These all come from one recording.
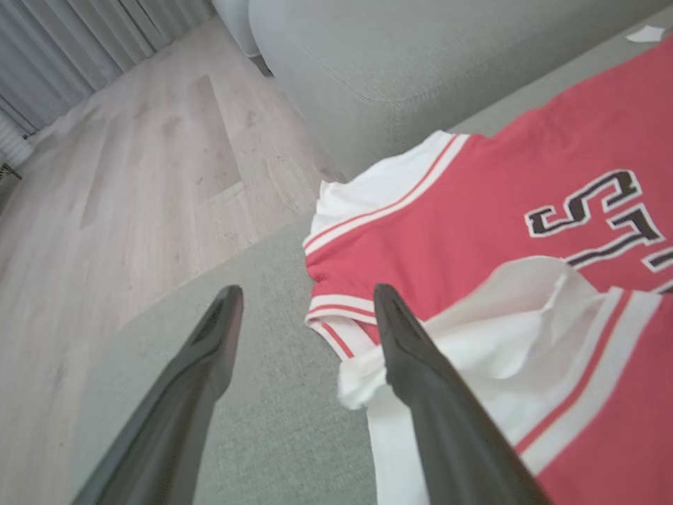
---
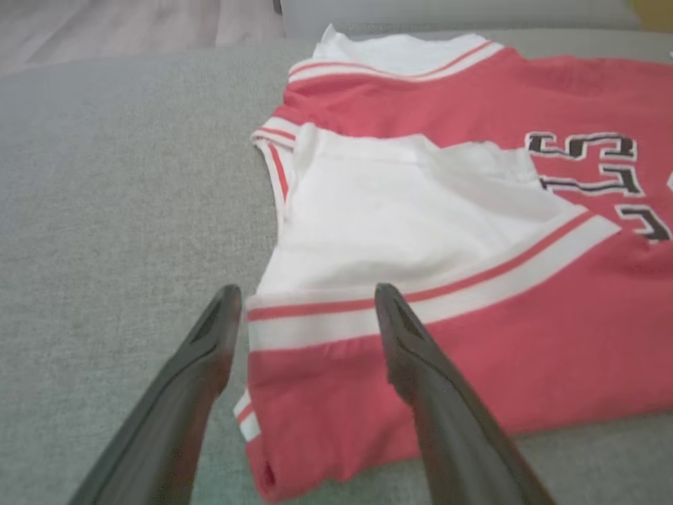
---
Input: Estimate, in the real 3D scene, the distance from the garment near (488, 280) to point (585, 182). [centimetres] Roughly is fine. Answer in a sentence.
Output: The segment joining the garment near (488, 280) and point (585, 182) has a length of 10 cm.
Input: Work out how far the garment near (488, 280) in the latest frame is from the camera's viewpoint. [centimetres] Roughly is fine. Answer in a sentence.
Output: From the lens, the garment near (488, 280) in the latest frame is about 14 cm away.
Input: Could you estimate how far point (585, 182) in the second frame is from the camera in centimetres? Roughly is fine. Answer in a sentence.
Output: Relative to the camera, point (585, 182) in the second frame sits at a depth of 19 cm.
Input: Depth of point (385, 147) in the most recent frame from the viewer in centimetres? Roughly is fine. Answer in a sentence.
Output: The scene depth at point (385, 147) in the most recent frame is 19 cm.
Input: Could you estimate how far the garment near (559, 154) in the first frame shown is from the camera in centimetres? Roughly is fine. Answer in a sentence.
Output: The scene depth at the garment near (559, 154) in the first frame shown is 24 cm.
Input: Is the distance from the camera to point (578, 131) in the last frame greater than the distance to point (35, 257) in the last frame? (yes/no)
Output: yes
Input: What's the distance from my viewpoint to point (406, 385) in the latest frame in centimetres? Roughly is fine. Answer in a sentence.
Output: The distance from the camera to point (406, 385) in the latest frame comes out to 8 cm.
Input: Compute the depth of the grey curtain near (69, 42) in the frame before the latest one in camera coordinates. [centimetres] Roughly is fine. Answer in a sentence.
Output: From where the picture was taken, the grey curtain near (69, 42) in the frame before the latest one is about 252 cm away.
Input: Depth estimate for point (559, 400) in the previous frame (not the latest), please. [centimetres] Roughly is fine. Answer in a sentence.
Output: The estimated depth of point (559, 400) in the previous frame (not the latest) from the camera is 15 cm.
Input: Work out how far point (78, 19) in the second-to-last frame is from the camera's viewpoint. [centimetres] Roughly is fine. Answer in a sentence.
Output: Point (78, 19) in the second-to-last frame appears at a camera distance of 247 cm.
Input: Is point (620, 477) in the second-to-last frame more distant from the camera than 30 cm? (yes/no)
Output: no
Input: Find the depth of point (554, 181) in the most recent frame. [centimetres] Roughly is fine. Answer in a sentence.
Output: From the look of it, point (554, 181) in the most recent frame is 18 cm from the camera.
